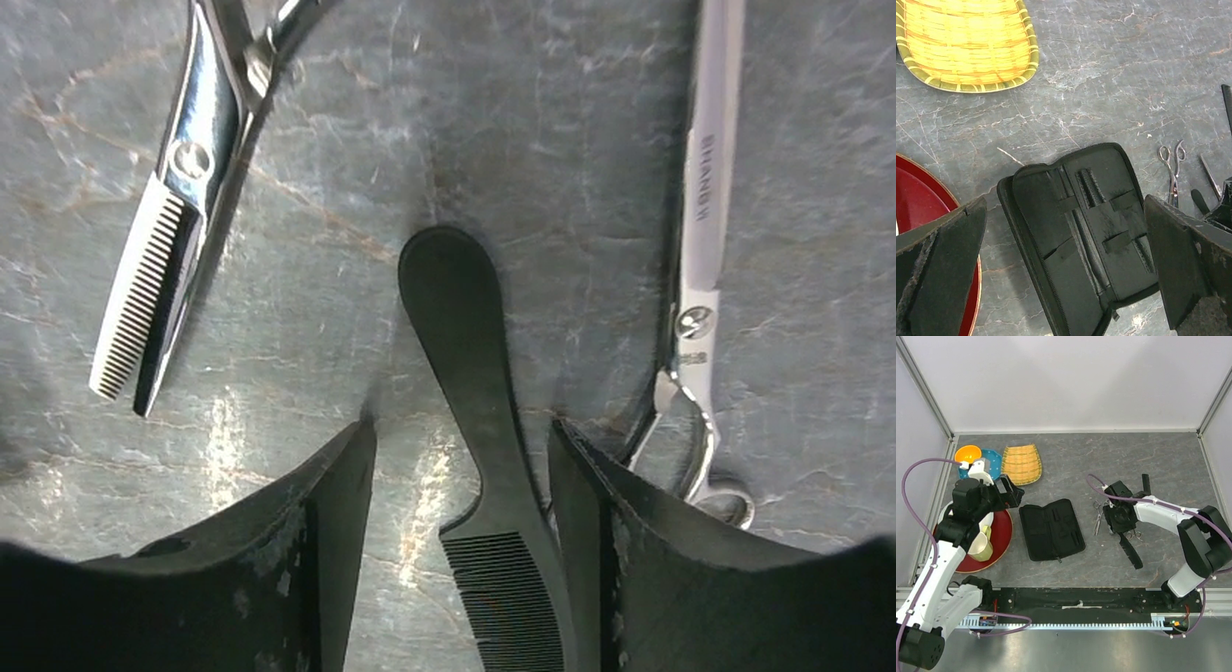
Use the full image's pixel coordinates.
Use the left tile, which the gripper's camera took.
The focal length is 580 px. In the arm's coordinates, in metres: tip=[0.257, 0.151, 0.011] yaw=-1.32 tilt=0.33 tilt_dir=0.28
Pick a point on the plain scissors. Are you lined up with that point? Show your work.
Plain scissors: pixel (706, 221)
Where the gripper would land: (461, 429)
Error right in the image ≈ 0.051 m
Error up in the image ≈ 0.057 m
Image right, in the arm's axes = (cos(yaw), sin(yaw)) = (cos(-1.32), sin(-1.32)) = (0.248, -0.969)
Image up, in the arm's axes = (-sin(yaw), cos(yaw)) = (0.969, 0.248)
Move = error right × image right + error up × image up = 0.051 × (0.248, -0.969) + 0.057 × (0.969, 0.248) = (0.068, -0.035) m
Target = tip + move = (0.257, 0.151) + (0.068, -0.035) = (0.325, 0.116) m
Distance to move = √(0.068² + (-0.035)²) = 0.076 m
Lined up (within 0.02 m)? 0.076 ≥ 0.02, so no
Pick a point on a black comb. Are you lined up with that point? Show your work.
Black comb: pixel (458, 339)
Where the gripper would land: (461, 429)
Error right in the image ≈ 0.000 m
Error up in the image ≈ 0.028 m
Image right, in the arm's axes = (cos(yaw), sin(yaw)) = (cos(-1.32), sin(-1.32)) = (0.248, -0.969)
Image up, in the arm's axes = (-sin(yaw), cos(yaw)) = (0.969, 0.248)
Move = error right × image right + error up × image up = 0.000 × (0.248, -0.969) + 0.028 × (0.969, 0.248) = (0.027, 0.007) m
Target = tip + move = (0.257, 0.151) + (0.027, 0.007) = (0.284, 0.158) m
Distance to move = √(0.027² + 0.007²) = 0.028 m
Lined up (within 0.02 m)? 0.028 ≥ 0.02, so no
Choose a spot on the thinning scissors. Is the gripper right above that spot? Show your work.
Thinning scissors: pixel (179, 238)
Where the gripper would land: (461, 429)
Error right in the image ≈ -0.058 m
Error up in the image ≈ 0.054 m
Image right, in the arm's axes = (cos(yaw), sin(yaw)) = (cos(-1.32), sin(-1.32)) = (0.248, -0.969)
Image up, in the arm's axes = (-sin(yaw), cos(yaw)) = (0.969, 0.248)
Move = error right × image right + error up × image up = -0.058 × (0.248, -0.969) + 0.054 × (0.969, 0.248) = (0.038, 0.070) m
Target = tip + move = (0.257, 0.151) + (0.038, 0.070) = (0.295, 0.221) m
Distance to move = √(0.038² + 0.070²) = 0.080 m
Lined up (within 0.02 m)? 0.080 ≥ 0.02, so no
